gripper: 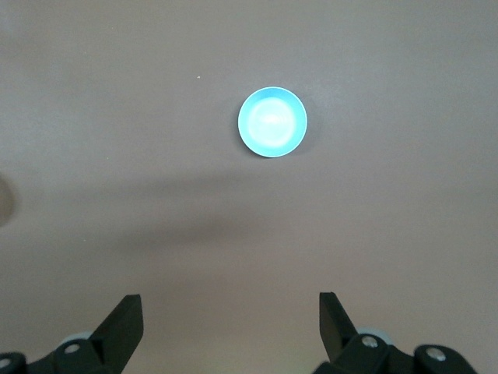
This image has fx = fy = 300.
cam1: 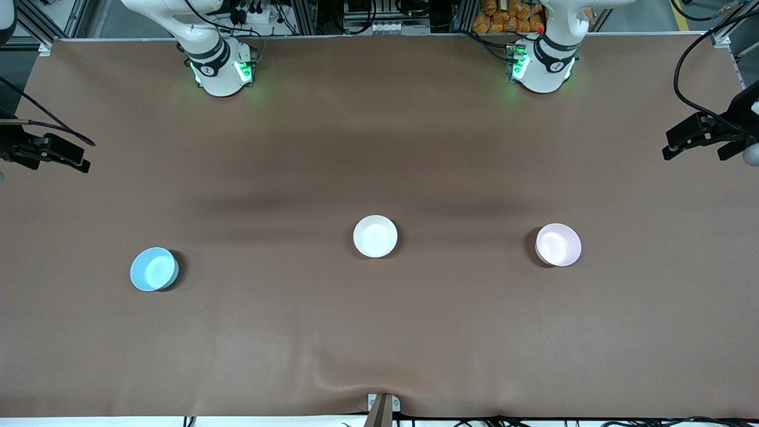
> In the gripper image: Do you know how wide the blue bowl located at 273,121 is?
127 mm.
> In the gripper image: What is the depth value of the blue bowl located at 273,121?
563 mm.
